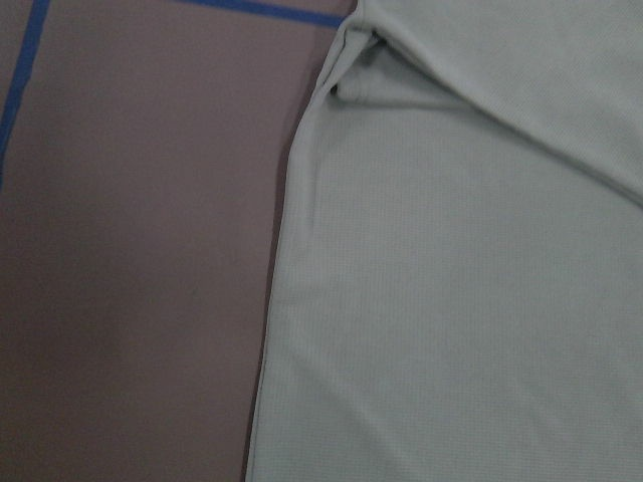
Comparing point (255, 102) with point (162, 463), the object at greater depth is point (255, 102).
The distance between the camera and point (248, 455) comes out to 25.9 centimetres.
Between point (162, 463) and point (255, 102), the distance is 21.8 centimetres.
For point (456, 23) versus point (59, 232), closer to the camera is point (59, 232).
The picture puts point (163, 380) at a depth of 26.1 centimetres.
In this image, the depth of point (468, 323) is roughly 28.7 centimetres.
